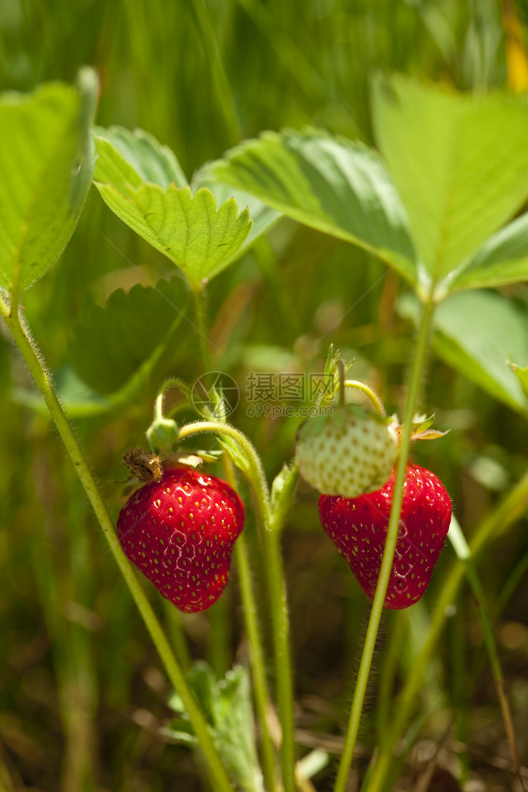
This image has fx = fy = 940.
Grasp planning: width of the ripe red strawberry at pixel column 182, row 535 (cm)? A rough figure will do.
Something like 2 centimetres.
What's the grasp width for the red strawberry at pixel column 371, row 534 (cm)? A rough figure will do.
roughly 2 centimetres
In this picture, how far from the camera is the unripe white strawberry at pixel column 347, row 451 (cm)? A rough figure will do.
Around 15 centimetres.
